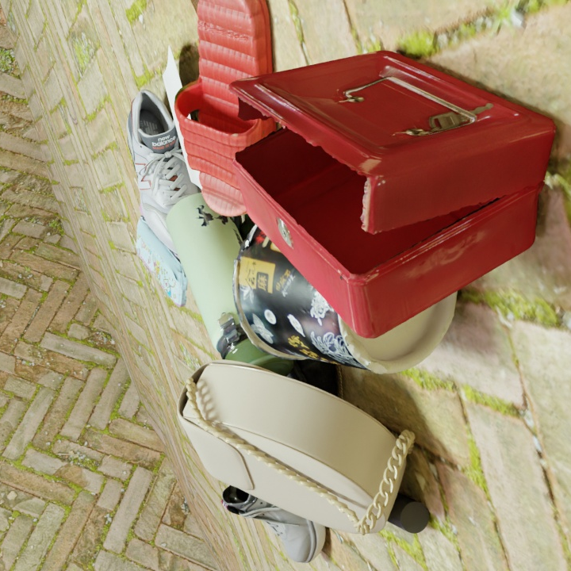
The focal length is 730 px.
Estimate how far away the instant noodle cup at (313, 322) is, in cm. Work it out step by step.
Edge pixels: (233, 271), (441, 341)
Real size ≈ 15.8 cm
Apparent size = sqrt((441 - 233)^2 + (341 - 271)^2) = 219 px
Distance from the camera = focal length * real size / apparent size = 730 * 15.8 / 219 = 52.7 cm
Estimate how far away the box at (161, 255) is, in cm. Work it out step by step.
Edge pixels: (136, 228), (186, 297)
Real size ≈ 13.3 cm
Apparent size = sqrt((186 - 136)^2 + (297 - 228)^2) = 85 px
Distance from the camera = focal length * real size / apparent size = 730 * 13.3 / 85 = 114.2 cm
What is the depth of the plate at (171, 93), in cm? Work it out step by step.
Edge pixels: (168, 47), (200, 188)
Real size ≈ 17.3 cm
Apparent size = sqrt((200 - 168)^2 + (188 - 47)^2) = 145 px
Distance from the camera = focal length * real size / apparent size = 730 * 17.3 / 145 = 87.1 cm
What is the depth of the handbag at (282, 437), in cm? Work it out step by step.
Edge pixels: (181, 395), (399, 490)
Real size ≈ 22.8 cm
Apparent size = sqrt((399 - 181)^2 + (490 - 395)^2) = 238 px
Distance from the camera = focal length * real size / apparent size = 730 * 22.8 / 238 = 69.9 cm
